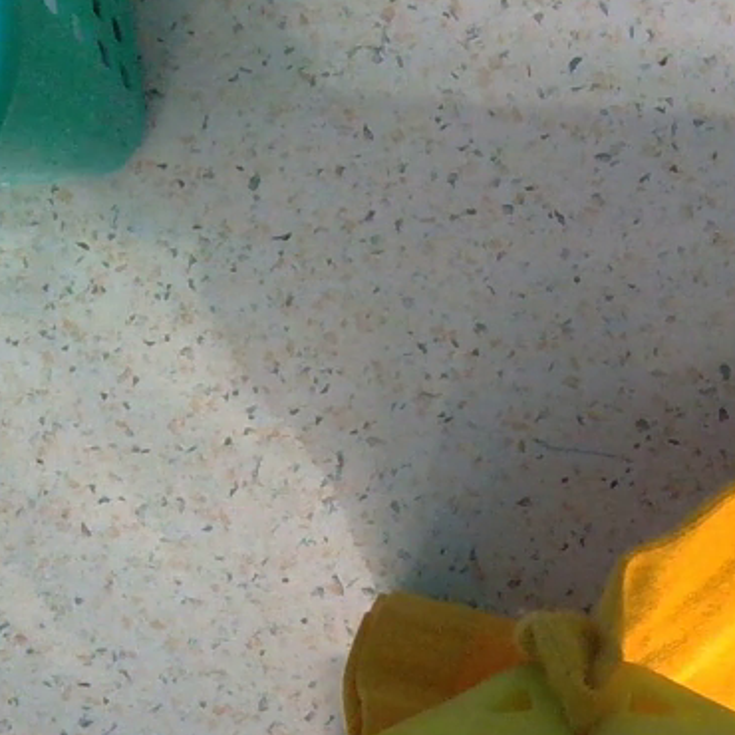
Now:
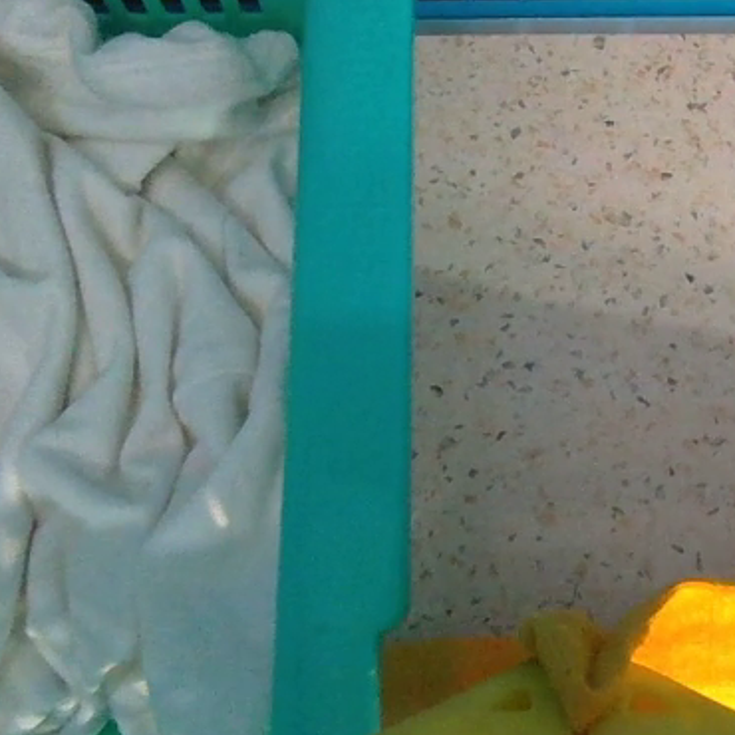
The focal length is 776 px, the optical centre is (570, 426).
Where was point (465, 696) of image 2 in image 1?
on the gripper
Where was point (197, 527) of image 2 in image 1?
out of view
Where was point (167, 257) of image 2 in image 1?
out of view
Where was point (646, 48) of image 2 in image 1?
out of view
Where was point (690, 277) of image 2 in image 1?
out of view
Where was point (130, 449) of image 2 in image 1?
out of view
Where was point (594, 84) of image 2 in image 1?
out of view
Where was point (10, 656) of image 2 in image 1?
out of view
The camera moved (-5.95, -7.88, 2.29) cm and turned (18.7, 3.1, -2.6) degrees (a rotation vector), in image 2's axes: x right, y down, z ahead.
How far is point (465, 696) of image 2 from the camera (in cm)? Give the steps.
Same point in image 1: it moves with the camera, so can't triangulate
Estimated depth: about 8.1 cm
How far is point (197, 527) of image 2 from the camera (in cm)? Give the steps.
Same point in image 1: out of view, so can't triangulate
Estimated depth: about 16.4 cm
